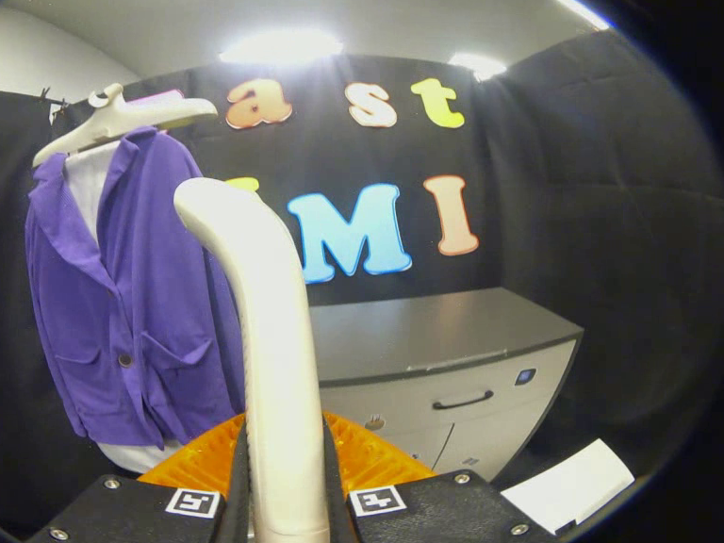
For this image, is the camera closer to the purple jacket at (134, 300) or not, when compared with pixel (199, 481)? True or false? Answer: False
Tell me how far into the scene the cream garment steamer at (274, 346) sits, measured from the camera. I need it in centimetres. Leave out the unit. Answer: 11.3
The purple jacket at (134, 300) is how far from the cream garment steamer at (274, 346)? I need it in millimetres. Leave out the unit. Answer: 334
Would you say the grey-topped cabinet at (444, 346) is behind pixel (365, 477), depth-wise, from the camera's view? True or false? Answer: True
